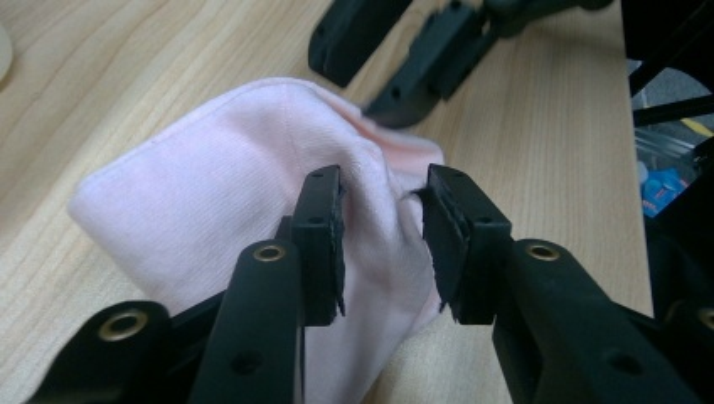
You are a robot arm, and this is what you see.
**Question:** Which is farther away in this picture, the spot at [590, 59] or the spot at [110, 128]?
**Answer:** Looking at the spot at [590, 59] and the spot at [110, 128], the one further back is the spot at [590, 59].

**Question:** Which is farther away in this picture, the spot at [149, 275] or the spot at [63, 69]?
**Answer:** Looking at the spot at [149, 275] and the spot at [63, 69], the one further back is the spot at [63, 69].

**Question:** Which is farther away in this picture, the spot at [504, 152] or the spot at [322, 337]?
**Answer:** Looking at the spot at [504, 152] and the spot at [322, 337], the one further back is the spot at [504, 152].

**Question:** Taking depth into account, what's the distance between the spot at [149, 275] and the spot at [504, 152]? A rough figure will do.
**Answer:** From the spot at [149, 275] to the spot at [504, 152] it is 137 millimetres.

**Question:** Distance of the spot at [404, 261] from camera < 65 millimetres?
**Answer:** no

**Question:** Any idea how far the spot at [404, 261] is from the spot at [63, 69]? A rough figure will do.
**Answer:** The distance from the spot at [404, 261] to the spot at [63, 69] is 151 millimetres.

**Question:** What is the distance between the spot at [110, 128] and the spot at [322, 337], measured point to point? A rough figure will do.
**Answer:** The estimated distance from the spot at [322, 337] to the spot at [110, 128] is 107 millimetres.

